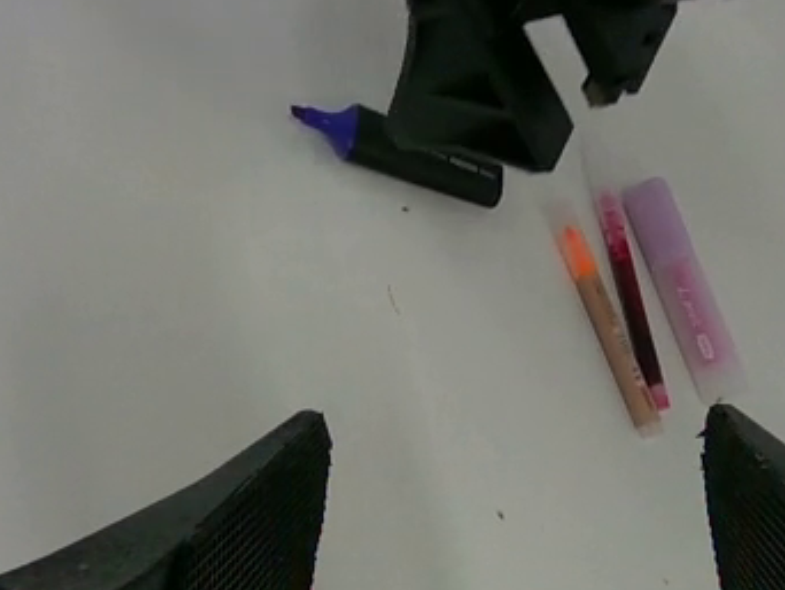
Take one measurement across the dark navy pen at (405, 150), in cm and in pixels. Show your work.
Real size ≈ 9.6 cm
Edges: (293, 112), (501, 184)
Size in pixels = sqrt((501 - 293)^2 + (184 - 112)^2) = 220 px
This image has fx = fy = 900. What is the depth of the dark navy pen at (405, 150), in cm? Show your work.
Depth = focal length * real size / size in pixels = 900 * 9.6 / 220 = 39.3 cm
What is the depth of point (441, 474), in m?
0.35
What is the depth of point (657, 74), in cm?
52.2
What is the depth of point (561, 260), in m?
0.43
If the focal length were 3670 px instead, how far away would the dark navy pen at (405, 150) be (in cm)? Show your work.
Depth = focal length * real size / size in pixels = 3670 * 9.6 / 220 = 160.1 cm
